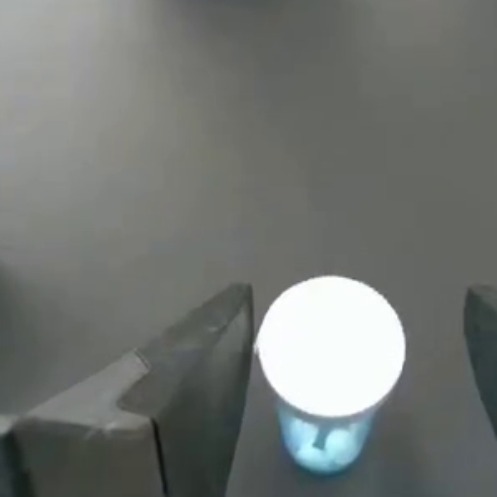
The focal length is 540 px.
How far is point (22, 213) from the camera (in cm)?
18.7
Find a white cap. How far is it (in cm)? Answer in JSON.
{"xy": [331, 348], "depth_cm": 10.2}
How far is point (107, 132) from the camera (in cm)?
21.0
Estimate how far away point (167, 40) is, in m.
0.24
